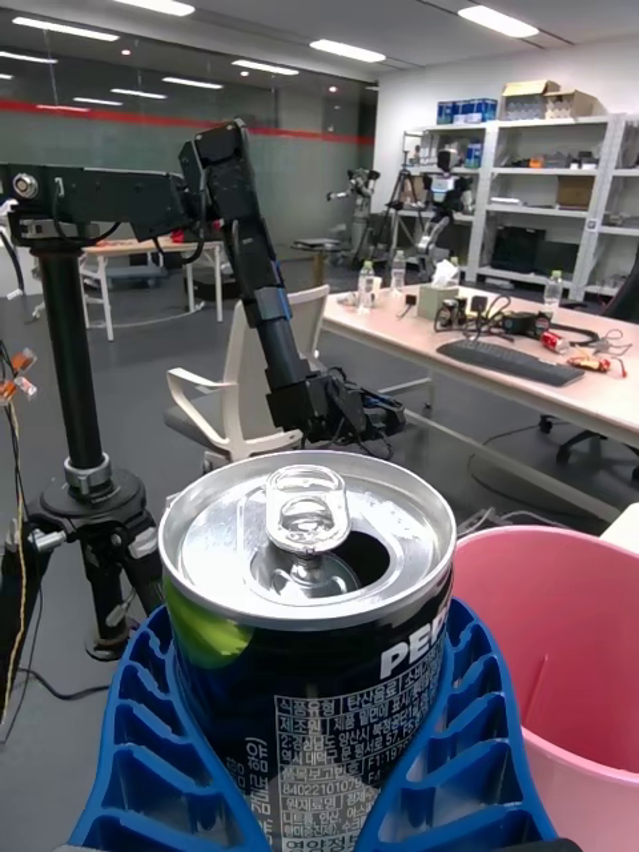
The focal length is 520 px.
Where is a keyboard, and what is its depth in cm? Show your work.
Location: (489, 356)
Edges: (445, 344), (577, 379)
Size in the image = √((577 − 445)² + (379 − 344)²) = 137 px
Actual size ≈ 41.9 cm
Distance from the camera = focal length × actual size ÷ size in the image = 520 × 41.9 ÷ 137 = 159.0 cm
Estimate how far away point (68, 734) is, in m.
1.274
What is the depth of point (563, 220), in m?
6.435
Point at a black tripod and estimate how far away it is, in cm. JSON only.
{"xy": [112, 522], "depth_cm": 51.5}
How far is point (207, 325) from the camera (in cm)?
483.3
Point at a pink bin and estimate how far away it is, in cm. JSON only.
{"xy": [566, 626], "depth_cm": 34.8}
